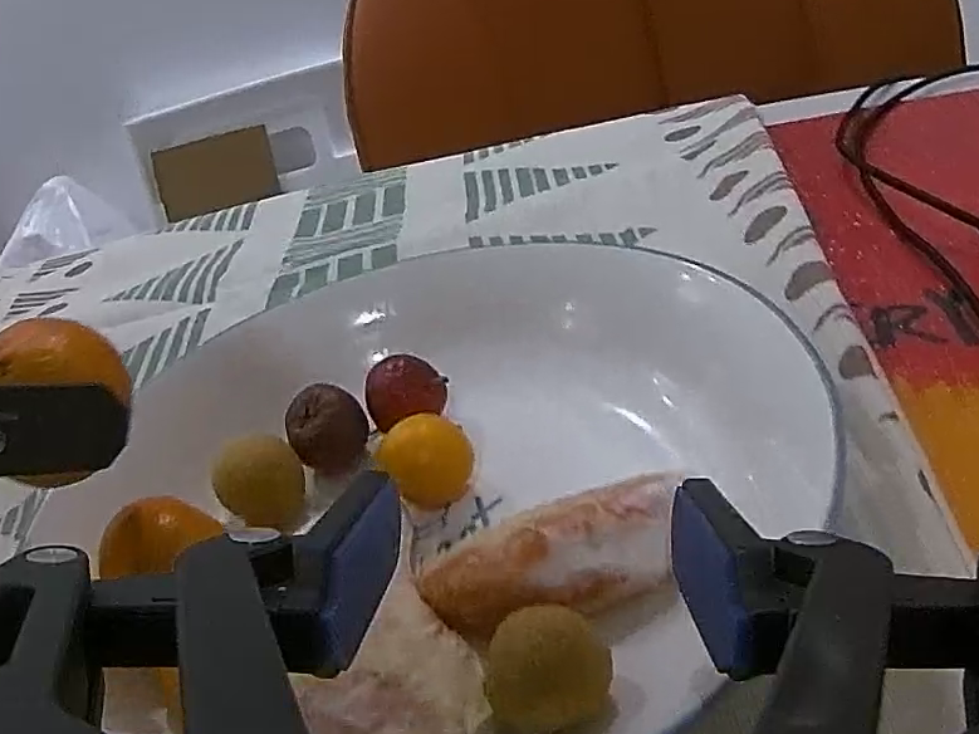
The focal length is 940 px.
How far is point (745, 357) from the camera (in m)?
0.23
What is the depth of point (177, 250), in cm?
46.6
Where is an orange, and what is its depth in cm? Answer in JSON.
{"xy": [33, 351], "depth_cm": 18.6}
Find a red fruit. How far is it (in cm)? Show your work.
Pixel: (402, 385)
Opposite edges: (364, 401), (441, 376)
Apparent span = √((441 - 364)² + (401 - 376)²) = 81 px
Actual span ≈ 2.3 cm
Depth = focal length · actual span / apparent span = 940 · 2.3 / 81 = 26.7 cm
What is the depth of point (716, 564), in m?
0.10
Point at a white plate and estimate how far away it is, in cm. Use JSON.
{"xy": [583, 362], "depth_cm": 26.4}
